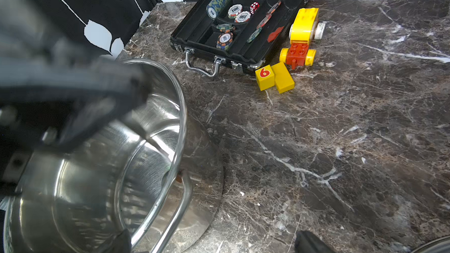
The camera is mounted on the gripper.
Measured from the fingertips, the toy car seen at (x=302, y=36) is 34.5 cm away.
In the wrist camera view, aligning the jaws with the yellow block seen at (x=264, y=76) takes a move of 10.1 cm right and 4.4 cm up.
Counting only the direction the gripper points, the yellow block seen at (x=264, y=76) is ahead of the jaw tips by 28.5 cm.
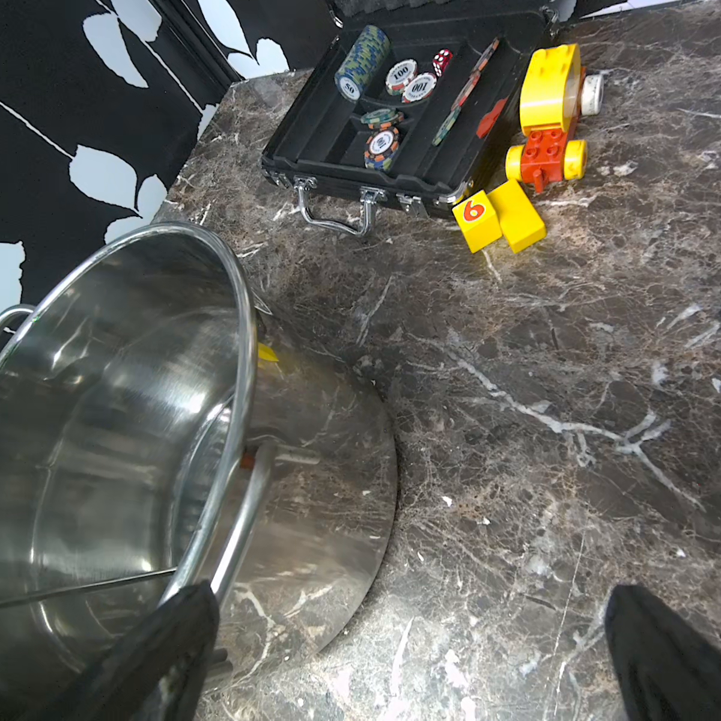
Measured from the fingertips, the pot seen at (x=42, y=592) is 32.2 cm away.
